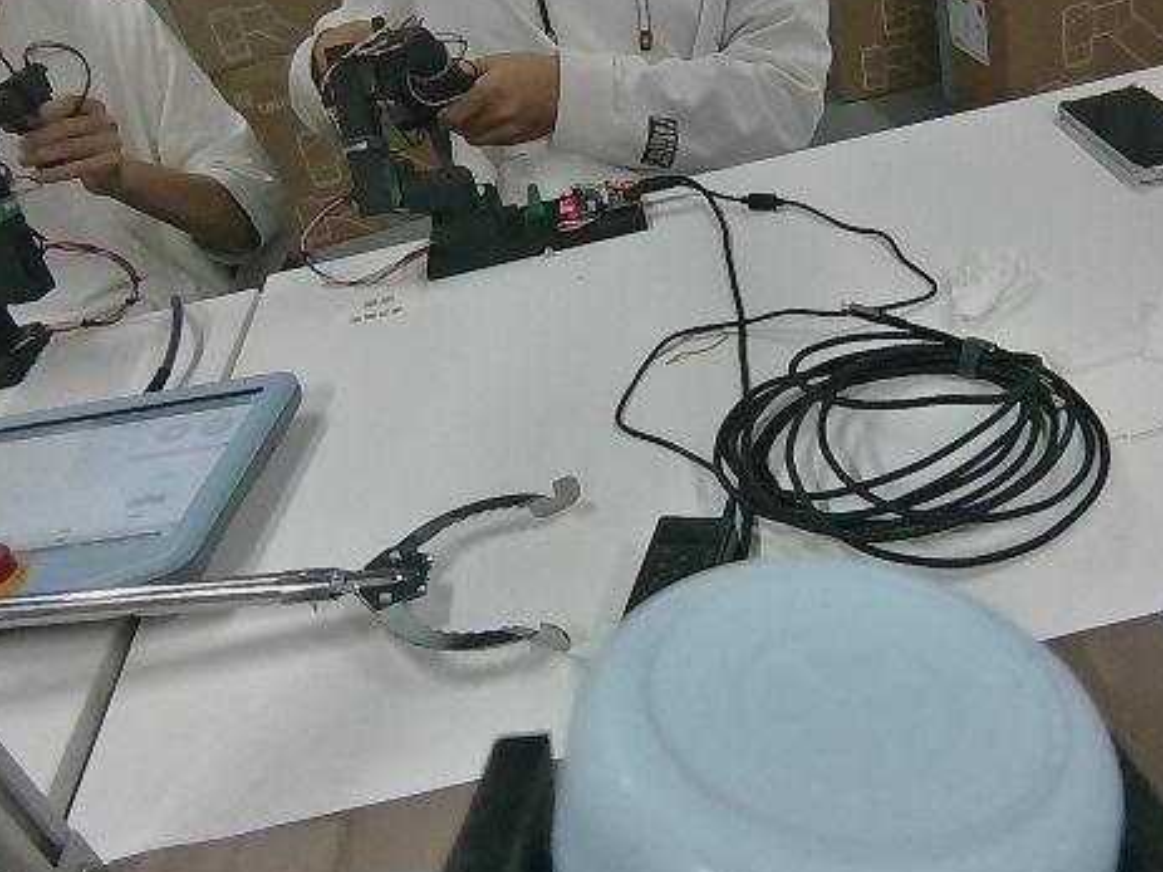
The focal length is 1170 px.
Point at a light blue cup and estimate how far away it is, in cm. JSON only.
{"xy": [830, 767], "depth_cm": 11.2}
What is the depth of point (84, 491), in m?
0.79
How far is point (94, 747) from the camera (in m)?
0.64
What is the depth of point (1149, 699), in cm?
44.8
